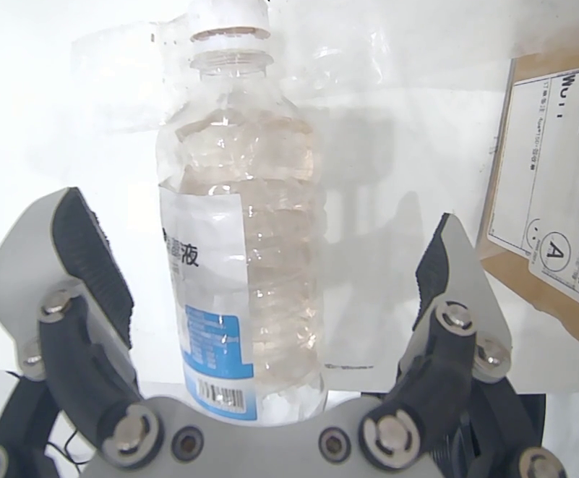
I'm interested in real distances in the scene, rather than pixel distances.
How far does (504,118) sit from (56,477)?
0.213 m

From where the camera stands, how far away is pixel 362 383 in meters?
0.217

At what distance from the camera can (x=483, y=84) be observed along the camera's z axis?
161 millimetres

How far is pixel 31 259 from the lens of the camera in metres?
0.090

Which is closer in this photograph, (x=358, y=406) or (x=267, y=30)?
(x=358, y=406)

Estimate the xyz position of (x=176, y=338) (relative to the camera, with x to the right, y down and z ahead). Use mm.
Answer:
(-66, 58, 203)

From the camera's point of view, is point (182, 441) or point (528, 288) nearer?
point (182, 441)

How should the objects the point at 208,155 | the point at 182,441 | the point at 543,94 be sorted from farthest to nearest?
1. the point at 543,94
2. the point at 208,155
3. the point at 182,441

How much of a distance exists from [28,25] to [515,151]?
0.238 meters

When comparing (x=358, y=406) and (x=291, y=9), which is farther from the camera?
(x=291, y=9)

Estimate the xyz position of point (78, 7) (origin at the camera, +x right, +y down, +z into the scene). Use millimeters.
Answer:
(-98, -107, 139)

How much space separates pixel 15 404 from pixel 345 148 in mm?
154

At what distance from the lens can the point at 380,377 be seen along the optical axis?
8.54 inches

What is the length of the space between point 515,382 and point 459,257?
16.4 centimetres

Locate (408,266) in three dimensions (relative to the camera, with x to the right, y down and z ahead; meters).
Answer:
(0.064, 0.014, 0.192)

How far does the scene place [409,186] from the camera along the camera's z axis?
0.177 m

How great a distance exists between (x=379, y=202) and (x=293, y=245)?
69 mm

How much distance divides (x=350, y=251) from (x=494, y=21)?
0.128 m

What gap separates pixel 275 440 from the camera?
62 mm

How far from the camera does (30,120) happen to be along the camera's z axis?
6.16 inches

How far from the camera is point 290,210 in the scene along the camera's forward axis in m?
0.125

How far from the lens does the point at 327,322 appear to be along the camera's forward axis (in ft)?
0.664

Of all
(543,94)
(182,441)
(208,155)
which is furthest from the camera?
(543,94)
